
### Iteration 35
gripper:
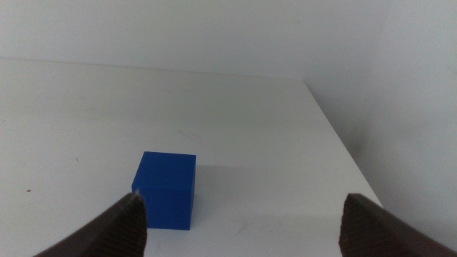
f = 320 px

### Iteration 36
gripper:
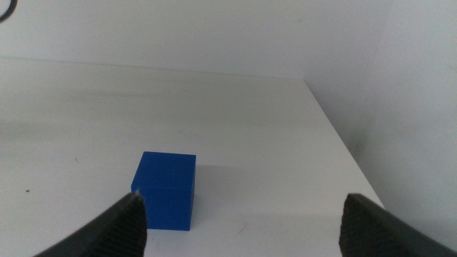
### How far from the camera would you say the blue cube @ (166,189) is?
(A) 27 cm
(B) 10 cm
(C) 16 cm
A


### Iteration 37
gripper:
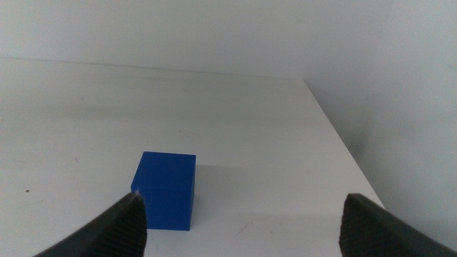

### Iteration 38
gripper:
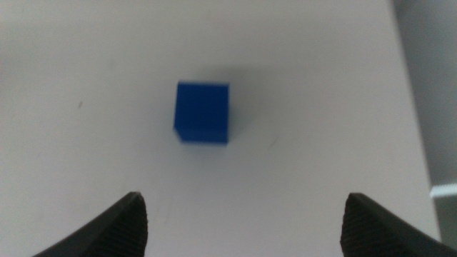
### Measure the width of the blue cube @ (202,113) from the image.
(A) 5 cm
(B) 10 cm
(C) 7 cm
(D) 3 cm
A

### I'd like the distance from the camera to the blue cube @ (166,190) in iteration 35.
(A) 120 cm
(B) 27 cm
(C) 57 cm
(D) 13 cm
B

